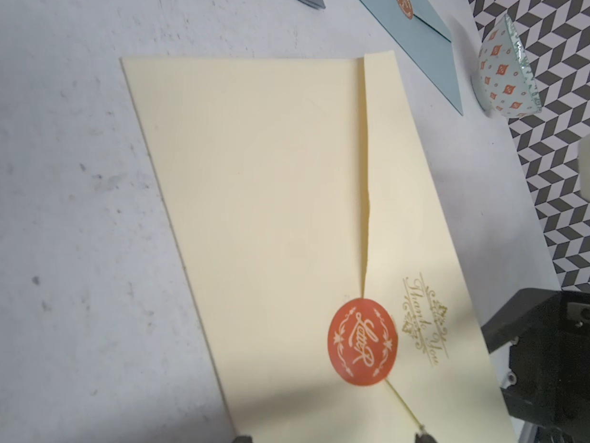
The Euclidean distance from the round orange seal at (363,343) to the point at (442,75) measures 12.6 inches.
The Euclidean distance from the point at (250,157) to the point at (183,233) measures 1.6 inches.
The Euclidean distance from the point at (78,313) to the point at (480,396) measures 6.0 inches.
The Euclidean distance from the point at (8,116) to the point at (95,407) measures 2.8 inches.
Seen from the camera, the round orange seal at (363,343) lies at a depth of 4.8 inches.
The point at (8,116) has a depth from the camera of 3.5 inches.
